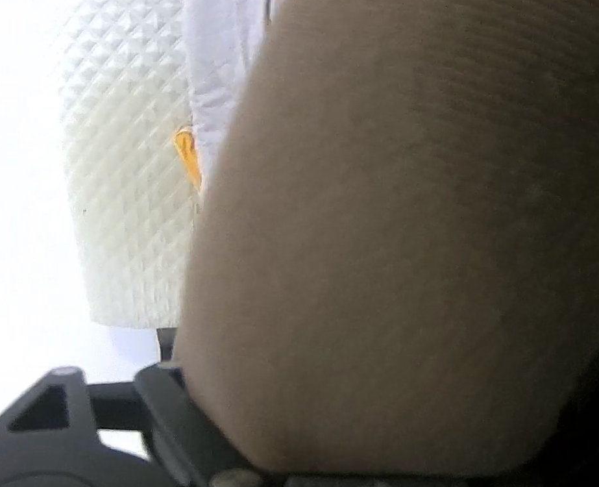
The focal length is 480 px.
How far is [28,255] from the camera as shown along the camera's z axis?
139.5 cm

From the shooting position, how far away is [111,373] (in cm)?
166.6

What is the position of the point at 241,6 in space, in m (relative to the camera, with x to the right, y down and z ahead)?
(-0.109, -0.397, 0.745)

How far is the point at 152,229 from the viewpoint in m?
1.319

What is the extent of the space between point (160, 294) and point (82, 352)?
1.588ft

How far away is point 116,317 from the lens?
1.450m

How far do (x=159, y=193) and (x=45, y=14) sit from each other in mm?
612

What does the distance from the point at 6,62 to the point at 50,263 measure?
2.083 ft

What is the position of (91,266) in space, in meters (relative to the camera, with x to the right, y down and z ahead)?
(-0.630, 0.070, 1.357)

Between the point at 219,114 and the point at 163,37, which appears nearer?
the point at 219,114

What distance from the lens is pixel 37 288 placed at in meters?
1.454

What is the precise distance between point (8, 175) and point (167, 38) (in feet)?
2.144

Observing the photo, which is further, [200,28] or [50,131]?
[50,131]

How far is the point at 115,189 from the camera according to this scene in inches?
49.50

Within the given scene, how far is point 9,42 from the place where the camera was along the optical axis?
1103 mm

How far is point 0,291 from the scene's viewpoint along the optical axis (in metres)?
1.437

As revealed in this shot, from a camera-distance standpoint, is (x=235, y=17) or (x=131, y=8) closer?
(x=235, y=17)
